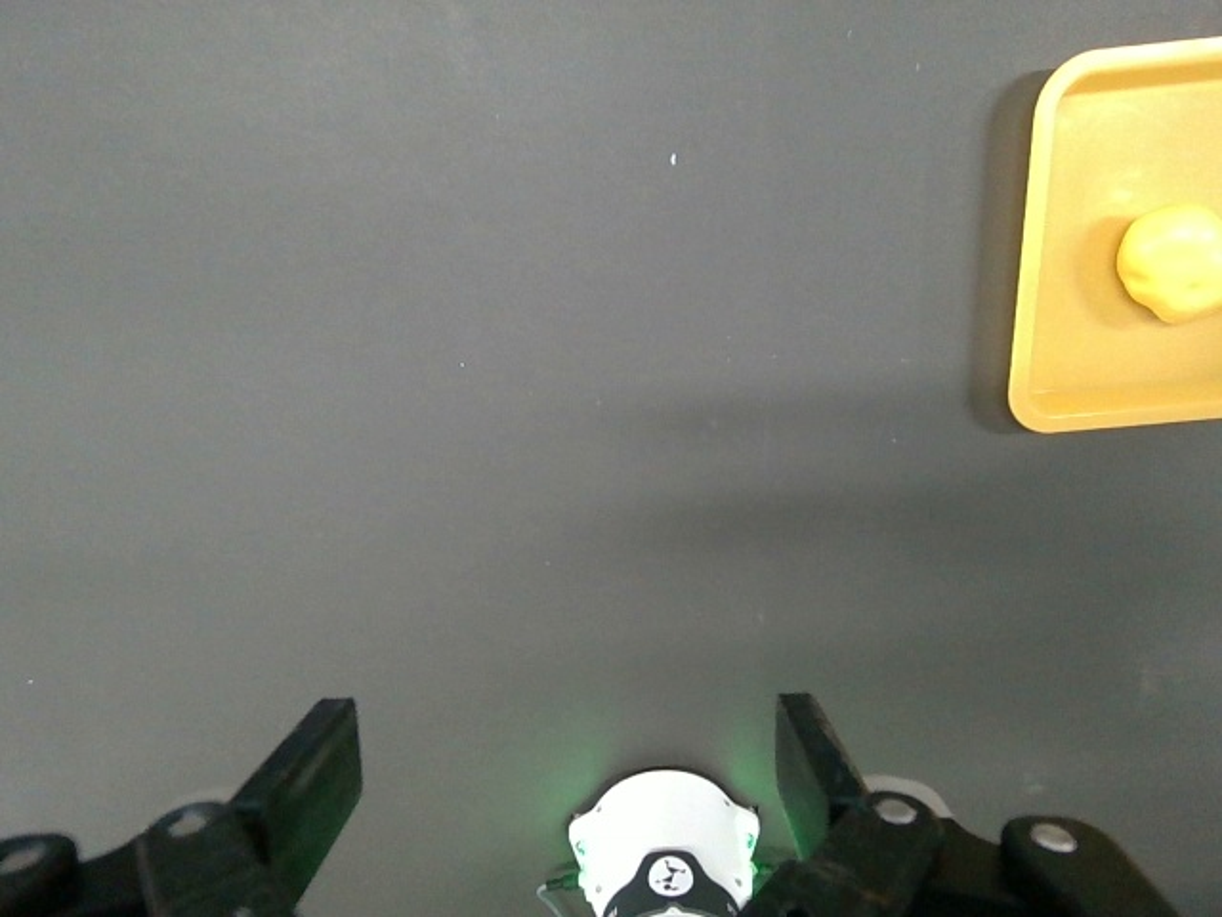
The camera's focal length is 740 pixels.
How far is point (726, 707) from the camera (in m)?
0.68
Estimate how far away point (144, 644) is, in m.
0.66
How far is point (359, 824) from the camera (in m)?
0.72
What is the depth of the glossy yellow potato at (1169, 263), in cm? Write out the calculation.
Actual size ≈ 7.9 cm
Edges: (1169, 207), (1169, 321)
Size in pixels = 321 - 207 = 114 px
Depth = focal length * actual size / size in pixels = 740 * 7.9 / 114 = 51.3 cm
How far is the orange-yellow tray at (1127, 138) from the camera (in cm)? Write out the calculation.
Actual size ≈ 26.3 cm
Edges: (1116, 48), (1116, 425)
Size in pixels = 425 - 48 = 377 px
Depth = focal length * actual size / size in pixels = 740 * 26.3 / 377 = 51.6 cm
